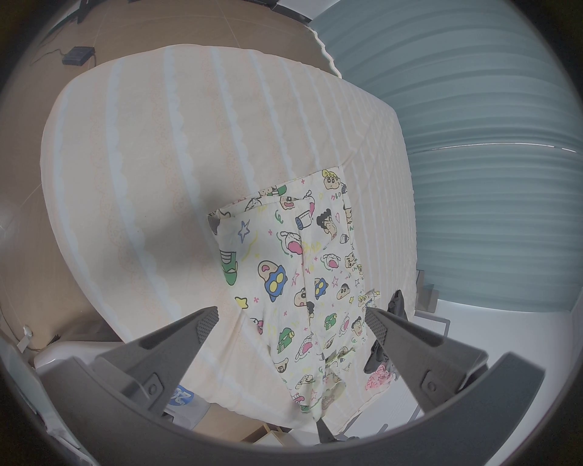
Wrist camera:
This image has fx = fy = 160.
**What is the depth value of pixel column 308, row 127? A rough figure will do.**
28 centimetres

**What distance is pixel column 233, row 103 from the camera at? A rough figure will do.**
18 centimetres

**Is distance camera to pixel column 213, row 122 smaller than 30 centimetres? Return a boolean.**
true

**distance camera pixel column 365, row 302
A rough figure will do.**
44 centimetres

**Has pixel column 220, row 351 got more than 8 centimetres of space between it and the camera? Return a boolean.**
true

